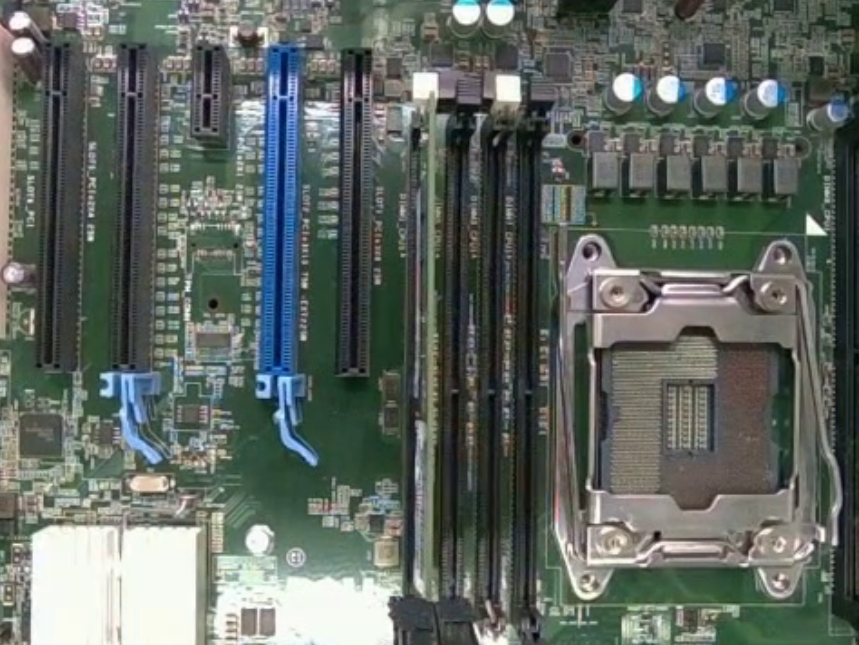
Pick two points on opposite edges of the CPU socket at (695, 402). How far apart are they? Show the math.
Actual span ≈ 8.3 cm
Opposite edges: (695, 272), (695, 566)
Span in pixels = 566 − 272 = 294 px
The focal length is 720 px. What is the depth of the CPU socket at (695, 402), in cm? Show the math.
Distance = focal length × actual span ÷ span in pixels = 720 × 8.3 ÷ 294 = 20.3 cm
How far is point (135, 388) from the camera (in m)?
0.19
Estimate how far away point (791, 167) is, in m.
0.20
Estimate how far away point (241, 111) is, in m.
0.20
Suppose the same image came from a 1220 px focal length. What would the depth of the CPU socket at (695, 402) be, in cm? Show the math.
Distance = focal length × actual span ÷ span in pixels = 1220 × 8.3 ÷ 294 = 34.4 cm
